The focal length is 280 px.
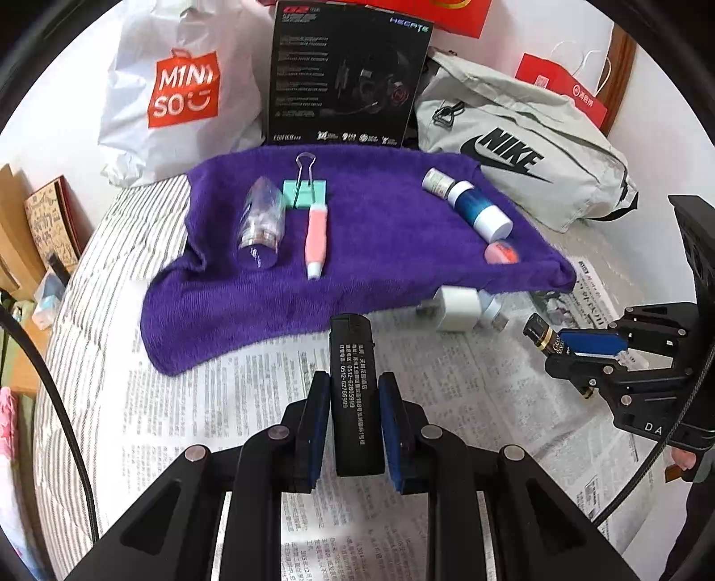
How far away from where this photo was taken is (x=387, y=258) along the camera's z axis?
0.741 ft

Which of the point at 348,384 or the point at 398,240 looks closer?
the point at 348,384

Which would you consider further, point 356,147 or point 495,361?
point 356,147

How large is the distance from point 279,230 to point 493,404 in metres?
0.203

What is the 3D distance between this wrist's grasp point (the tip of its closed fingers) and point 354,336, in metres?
0.022

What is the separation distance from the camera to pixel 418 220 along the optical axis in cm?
26.6

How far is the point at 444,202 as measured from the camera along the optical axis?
297mm

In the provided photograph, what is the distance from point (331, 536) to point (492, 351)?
170mm

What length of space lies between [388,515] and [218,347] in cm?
14.1

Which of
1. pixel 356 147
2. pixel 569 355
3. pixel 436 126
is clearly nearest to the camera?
pixel 569 355

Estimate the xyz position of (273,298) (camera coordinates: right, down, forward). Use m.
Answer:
(-0.046, -0.007, 0.153)

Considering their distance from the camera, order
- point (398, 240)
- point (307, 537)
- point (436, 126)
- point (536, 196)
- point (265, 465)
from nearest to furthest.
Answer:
point (265, 465), point (307, 537), point (398, 240), point (536, 196), point (436, 126)

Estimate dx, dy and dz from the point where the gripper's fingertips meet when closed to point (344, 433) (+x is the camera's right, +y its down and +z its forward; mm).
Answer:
(-4, 16, -25)

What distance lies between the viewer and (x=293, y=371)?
16.4 cm

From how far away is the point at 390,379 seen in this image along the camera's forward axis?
0.365 feet

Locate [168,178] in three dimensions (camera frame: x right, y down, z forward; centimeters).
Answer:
(-24.8, -17.7, 27.5)

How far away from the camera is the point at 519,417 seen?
0.161 meters

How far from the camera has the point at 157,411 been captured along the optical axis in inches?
5.13

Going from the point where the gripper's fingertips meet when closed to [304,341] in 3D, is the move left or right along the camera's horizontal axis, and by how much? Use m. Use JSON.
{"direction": "left", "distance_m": 0.032}

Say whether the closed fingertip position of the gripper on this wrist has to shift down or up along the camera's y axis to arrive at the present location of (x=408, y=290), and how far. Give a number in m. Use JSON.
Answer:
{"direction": "up", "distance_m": 0.048}

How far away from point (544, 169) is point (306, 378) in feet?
1.332

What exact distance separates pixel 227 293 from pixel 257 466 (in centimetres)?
10.7

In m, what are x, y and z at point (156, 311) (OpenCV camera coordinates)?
(-0.118, 0.001, 0.133)

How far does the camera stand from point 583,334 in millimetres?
146

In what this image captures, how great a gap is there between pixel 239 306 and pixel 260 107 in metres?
0.320

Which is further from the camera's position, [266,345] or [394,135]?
[394,135]

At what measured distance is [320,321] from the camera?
0.569 feet
